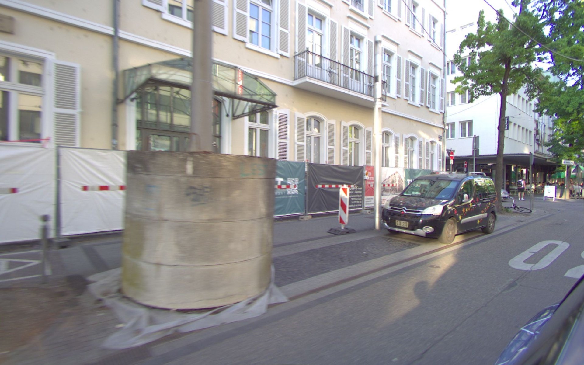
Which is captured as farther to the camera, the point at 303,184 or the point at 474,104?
the point at 474,104

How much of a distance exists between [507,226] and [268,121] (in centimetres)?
891

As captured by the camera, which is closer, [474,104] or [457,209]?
[457,209]

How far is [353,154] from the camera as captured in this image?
552 inches

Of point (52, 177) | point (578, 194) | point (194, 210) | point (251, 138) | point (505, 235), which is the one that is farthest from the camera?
point (578, 194)

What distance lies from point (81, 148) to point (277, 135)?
235 inches

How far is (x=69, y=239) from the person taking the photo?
6629 millimetres

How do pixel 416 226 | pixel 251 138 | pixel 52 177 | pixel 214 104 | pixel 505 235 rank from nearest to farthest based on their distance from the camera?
pixel 214 104
pixel 52 177
pixel 416 226
pixel 505 235
pixel 251 138

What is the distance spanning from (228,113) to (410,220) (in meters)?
6.08

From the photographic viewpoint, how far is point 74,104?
272 inches

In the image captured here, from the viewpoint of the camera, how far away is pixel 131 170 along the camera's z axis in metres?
3.82

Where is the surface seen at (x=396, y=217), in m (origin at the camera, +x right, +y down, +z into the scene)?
(2.83, 0.98, 7.87)

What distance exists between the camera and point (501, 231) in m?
9.36

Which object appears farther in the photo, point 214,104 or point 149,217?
point 214,104

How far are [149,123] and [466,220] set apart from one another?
8875mm

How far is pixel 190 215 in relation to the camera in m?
3.56

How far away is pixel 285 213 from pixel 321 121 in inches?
177

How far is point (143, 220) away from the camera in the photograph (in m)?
3.67

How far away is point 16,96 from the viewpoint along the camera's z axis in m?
6.49

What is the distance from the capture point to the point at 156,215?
3.59 m

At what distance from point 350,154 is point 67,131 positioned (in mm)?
10607

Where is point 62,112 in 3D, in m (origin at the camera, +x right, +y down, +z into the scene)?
(-5.08, -1.43, 6.79)

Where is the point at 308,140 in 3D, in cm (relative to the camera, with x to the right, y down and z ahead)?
(81, -151, 1215)
